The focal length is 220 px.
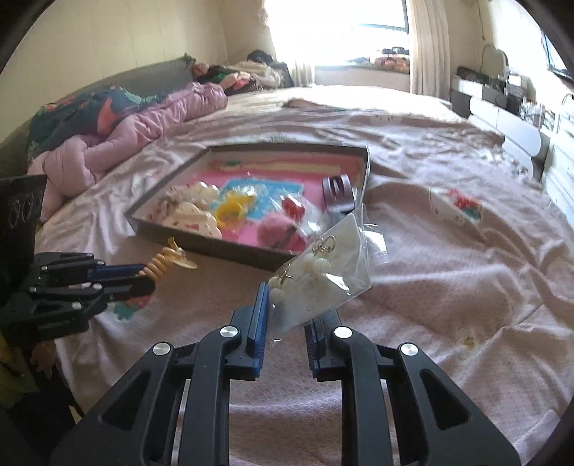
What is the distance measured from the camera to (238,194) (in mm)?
282

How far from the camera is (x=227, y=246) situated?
0.188 metres

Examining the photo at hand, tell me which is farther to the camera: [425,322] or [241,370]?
[425,322]

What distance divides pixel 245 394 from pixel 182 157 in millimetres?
527

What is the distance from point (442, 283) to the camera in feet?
0.441

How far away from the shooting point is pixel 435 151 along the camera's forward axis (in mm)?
344

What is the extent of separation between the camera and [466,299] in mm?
121

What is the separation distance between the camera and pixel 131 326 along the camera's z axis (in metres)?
0.158

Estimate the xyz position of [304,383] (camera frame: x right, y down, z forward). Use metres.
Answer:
(0.013, 0.094, 0.118)

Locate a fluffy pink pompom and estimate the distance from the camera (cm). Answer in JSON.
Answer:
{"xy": [276, 229], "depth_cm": 19.6}

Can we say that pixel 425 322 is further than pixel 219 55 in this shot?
No

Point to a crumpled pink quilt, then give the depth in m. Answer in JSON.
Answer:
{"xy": [136, 132], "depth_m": 0.708}

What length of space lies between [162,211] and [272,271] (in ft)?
0.585

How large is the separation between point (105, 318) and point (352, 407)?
0.239m

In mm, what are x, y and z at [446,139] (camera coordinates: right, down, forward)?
(389, -231, 387)

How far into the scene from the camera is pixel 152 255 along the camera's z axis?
235 mm

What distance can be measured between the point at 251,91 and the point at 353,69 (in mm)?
1330

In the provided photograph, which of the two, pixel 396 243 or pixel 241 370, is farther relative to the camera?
pixel 396 243

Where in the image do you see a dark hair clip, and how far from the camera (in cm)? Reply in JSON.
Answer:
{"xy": [339, 195], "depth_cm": 23.2}

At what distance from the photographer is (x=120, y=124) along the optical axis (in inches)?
25.96
